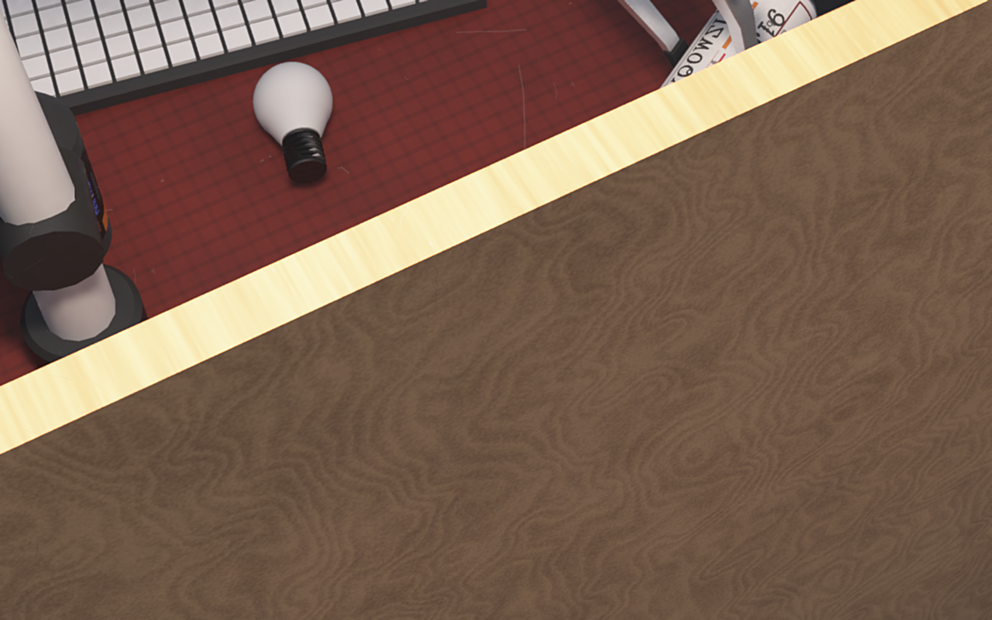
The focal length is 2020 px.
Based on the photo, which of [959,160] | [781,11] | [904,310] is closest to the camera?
[959,160]

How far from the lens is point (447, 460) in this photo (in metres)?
0.702

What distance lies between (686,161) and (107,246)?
0.726 metres

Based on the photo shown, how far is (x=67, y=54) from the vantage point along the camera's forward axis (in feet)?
4.410

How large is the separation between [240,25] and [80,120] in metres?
0.124

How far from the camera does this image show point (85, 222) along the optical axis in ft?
3.651

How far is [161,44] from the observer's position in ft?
4.422

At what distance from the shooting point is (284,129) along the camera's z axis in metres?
1.284

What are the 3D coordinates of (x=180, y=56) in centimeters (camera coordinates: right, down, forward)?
(-20.9, -16.9, 134.1)

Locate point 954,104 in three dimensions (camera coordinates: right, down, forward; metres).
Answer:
(0.154, -0.069, 0.680)

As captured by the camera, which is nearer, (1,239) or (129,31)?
(1,239)

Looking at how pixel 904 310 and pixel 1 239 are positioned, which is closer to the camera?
pixel 904 310

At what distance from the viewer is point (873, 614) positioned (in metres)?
1.117

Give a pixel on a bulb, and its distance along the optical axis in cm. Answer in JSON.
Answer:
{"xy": [295, 116], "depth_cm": 128.2}

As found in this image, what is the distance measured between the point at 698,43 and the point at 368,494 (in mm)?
579

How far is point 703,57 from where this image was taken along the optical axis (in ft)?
3.907

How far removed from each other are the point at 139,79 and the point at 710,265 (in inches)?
28.89

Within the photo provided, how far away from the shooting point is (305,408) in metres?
0.624
